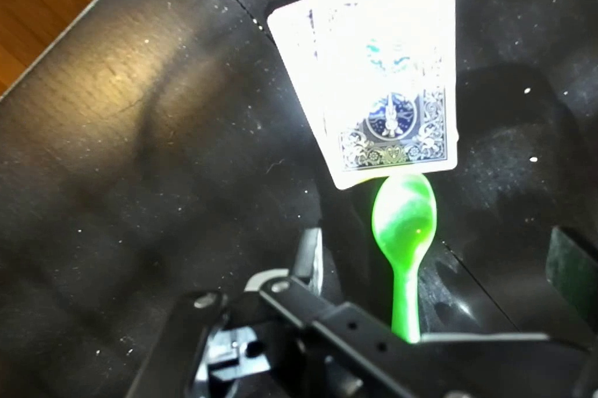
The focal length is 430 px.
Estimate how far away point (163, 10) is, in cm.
18.7
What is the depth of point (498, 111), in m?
0.209
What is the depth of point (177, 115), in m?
0.202
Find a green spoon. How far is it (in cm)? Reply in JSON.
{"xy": [406, 247], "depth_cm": 21.1}
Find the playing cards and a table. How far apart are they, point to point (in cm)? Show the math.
Playing cards: at (384, 90), depth ~ 20.1 cm
Table: at (128, 201), depth ~ 21.5 cm
Offset in the image plane ~ 13.8 cm
Depth offset = 21.5 - 20.1 = 1.4 cm
Straight-line distance = sqrt(offset in the image plane**2 + depth offset**2) = sqrt(13.8**2 + 1.4**2) = 13.9 cm
